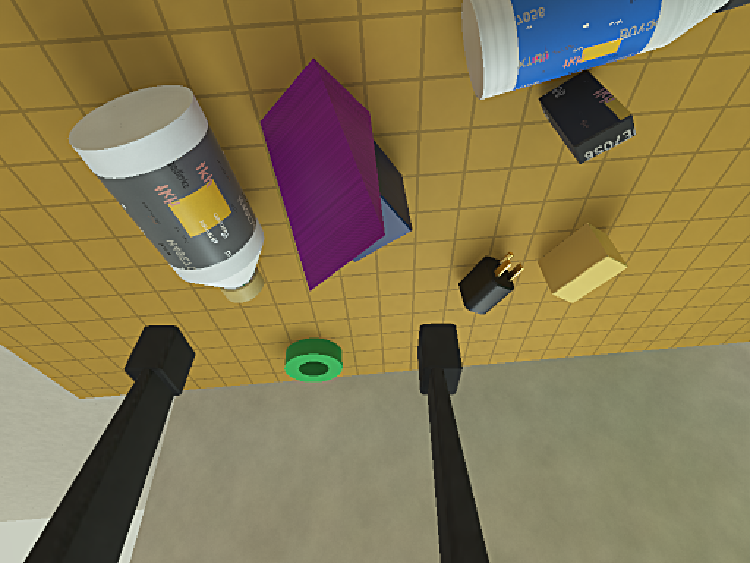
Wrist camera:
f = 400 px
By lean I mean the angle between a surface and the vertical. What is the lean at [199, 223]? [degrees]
62

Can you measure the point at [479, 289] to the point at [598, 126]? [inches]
6.1

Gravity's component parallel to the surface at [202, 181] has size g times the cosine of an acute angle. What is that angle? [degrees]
37

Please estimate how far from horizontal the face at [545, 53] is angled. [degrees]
3

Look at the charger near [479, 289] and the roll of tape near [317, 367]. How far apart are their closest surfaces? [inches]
5.8

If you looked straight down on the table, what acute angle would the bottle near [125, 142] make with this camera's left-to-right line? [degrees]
81

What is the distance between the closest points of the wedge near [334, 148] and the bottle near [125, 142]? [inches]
0.9

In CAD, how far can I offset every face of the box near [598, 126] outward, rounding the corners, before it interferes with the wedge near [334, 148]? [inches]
3.9

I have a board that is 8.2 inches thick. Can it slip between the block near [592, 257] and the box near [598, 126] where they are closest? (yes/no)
No

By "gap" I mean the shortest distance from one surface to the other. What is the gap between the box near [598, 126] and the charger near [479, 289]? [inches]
4.2

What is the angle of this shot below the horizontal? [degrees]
41

